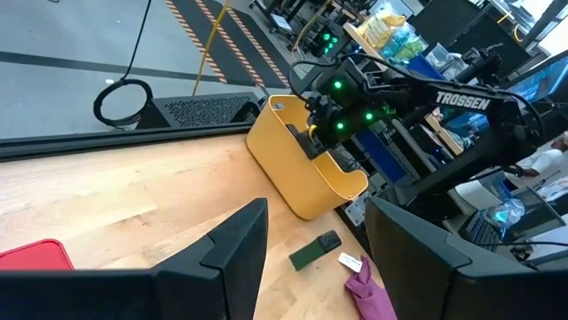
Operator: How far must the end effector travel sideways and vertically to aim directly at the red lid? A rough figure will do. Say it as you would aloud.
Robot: Left twenty-two centimetres; down ten centimetres.
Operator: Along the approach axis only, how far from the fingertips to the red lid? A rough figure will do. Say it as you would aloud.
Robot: Ten centimetres.
